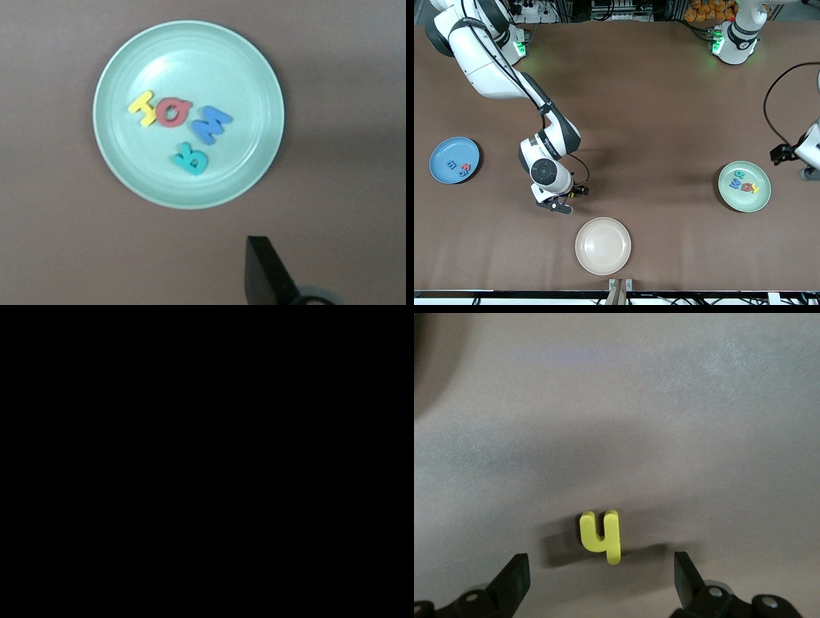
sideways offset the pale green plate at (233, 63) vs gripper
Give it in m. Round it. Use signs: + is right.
0.10

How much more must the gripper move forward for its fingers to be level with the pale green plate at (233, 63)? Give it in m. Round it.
0.29

